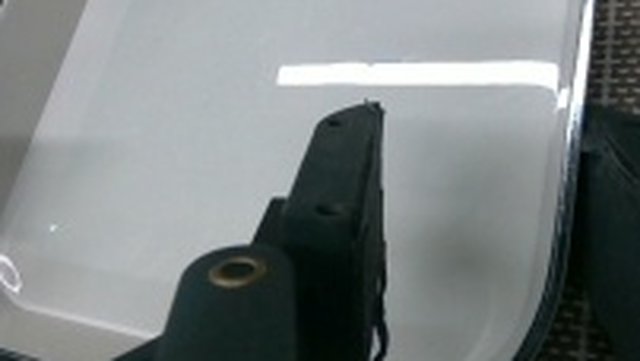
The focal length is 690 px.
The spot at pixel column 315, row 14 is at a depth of 15.1 centimetres.
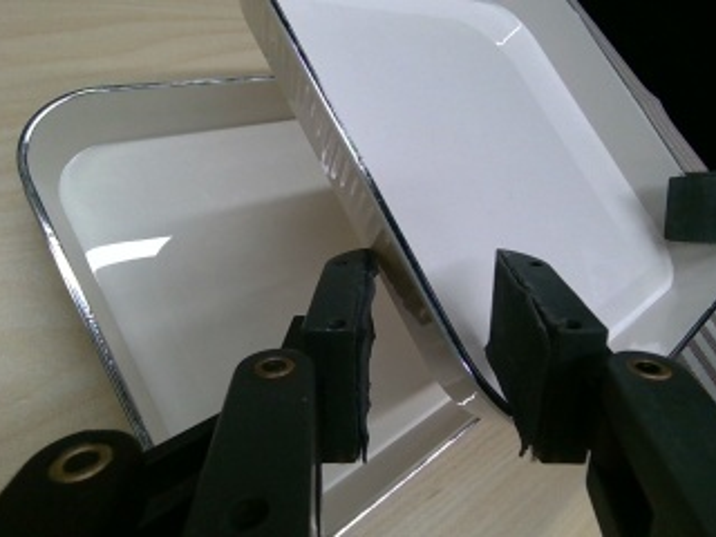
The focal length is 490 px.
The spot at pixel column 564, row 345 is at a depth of 7.0 centimetres.
